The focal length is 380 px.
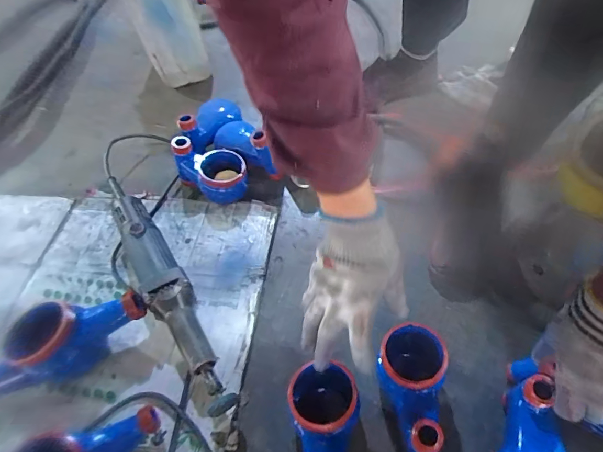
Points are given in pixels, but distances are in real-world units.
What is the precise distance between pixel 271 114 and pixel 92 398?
467 millimetres

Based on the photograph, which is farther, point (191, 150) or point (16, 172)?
point (16, 172)

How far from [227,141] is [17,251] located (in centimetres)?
39.3

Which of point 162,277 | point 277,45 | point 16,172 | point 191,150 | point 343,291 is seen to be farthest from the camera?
point 16,172

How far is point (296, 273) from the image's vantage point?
0.617 m

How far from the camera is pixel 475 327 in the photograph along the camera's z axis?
20.78 inches

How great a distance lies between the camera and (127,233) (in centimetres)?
59.7

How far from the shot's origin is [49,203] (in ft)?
2.422

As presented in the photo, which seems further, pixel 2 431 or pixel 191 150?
pixel 191 150

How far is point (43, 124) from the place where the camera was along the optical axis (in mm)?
897

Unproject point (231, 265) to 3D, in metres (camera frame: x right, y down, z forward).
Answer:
(-0.108, 0.063, 0.624)

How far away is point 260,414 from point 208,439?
0.219 feet

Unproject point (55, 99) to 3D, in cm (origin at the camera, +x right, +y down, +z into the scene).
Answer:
(-54.6, -28.3, 92.0)

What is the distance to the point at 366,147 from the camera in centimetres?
31.9

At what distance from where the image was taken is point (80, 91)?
923 millimetres

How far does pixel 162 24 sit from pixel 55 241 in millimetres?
457

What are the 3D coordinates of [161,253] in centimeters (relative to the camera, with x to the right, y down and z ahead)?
(-19.8, 4.0, 57.5)

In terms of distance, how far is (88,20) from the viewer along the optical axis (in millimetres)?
1034

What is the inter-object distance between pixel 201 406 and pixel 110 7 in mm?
1046

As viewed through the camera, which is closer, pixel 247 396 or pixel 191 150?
pixel 247 396

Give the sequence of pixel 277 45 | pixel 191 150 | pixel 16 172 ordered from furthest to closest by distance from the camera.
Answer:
pixel 16 172 > pixel 191 150 > pixel 277 45

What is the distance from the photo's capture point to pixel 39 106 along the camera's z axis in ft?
2.991

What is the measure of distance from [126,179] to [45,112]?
0.324m
